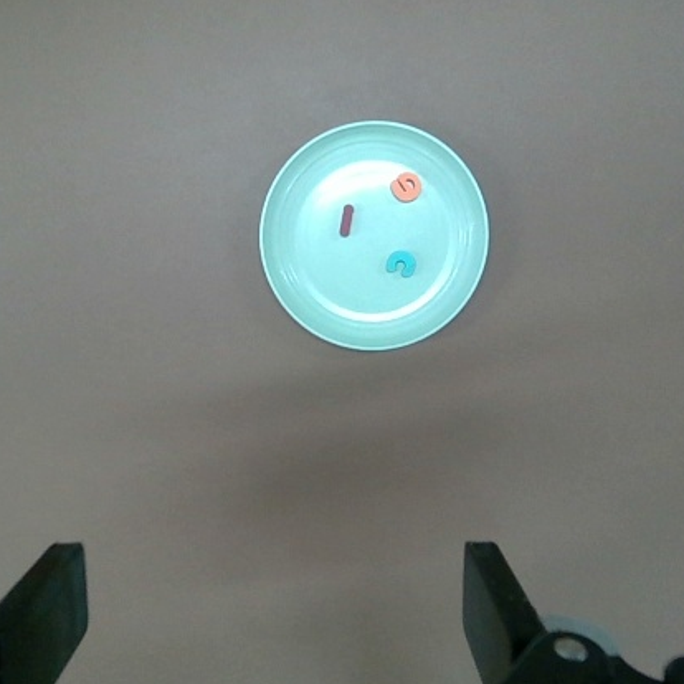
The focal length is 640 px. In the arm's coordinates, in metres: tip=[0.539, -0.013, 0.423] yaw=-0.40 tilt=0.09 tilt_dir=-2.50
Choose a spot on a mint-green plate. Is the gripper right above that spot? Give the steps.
Mint-green plate: at (336, 281)
Spot straight below the gripper: (327, 307)
Error right in the picture ≈ 0.008 m
Error up in the picture ≈ 0.022 m
Picture right, in the arm's axes = (cos(yaw), sin(yaw)) = (cos(-0.40), sin(-0.40)) = (0.921, -0.389)
Picture up, in the arm's axes = (-sin(yaw), cos(yaw)) = (0.389, 0.921)
Move = error right × picture right + error up × picture up = 0.008 × (0.921, -0.389) + 0.022 × (0.389, 0.921) = (0.016, 0.017) m
Goal = tip + move = (0.539, -0.013) + (0.016, 0.017) = (0.555, 0.004) m
Distance to move = √(0.016² + 0.017²) = 0.023 m
Lined up (within 0.02 m)? 0.023 ≥ 0.02, so no
